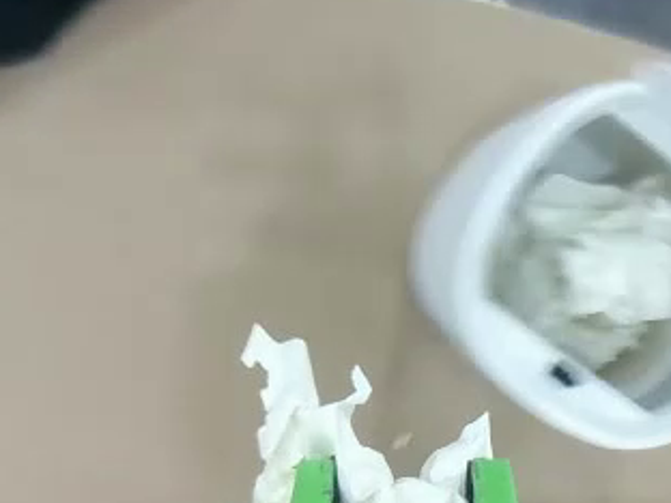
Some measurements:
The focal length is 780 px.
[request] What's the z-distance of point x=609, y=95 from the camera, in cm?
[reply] ~27.3 cm.
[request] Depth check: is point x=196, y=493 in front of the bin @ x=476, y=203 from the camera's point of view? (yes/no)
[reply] No.
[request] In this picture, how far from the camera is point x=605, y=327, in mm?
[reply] ~341 mm.
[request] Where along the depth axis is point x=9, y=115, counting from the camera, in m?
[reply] ~0.393 m.
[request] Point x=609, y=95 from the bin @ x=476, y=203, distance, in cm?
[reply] ~6.4 cm.
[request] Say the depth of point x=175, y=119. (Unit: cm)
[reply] ~39.7 cm.
